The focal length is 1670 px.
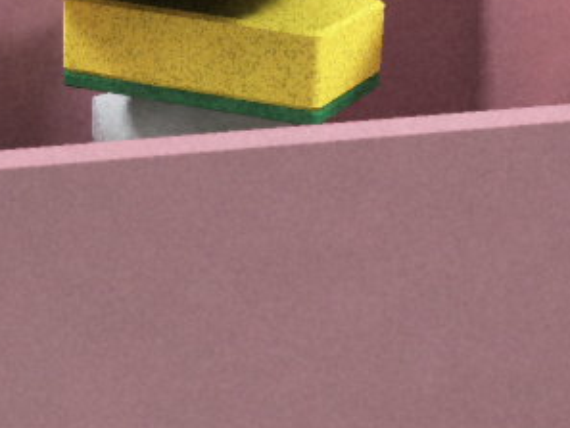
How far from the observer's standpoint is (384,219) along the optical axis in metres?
0.398

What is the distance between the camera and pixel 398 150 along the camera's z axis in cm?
39.2

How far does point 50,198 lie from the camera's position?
0.379 meters

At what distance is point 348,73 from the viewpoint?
66.9 cm

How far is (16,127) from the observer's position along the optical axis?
2.558 ft
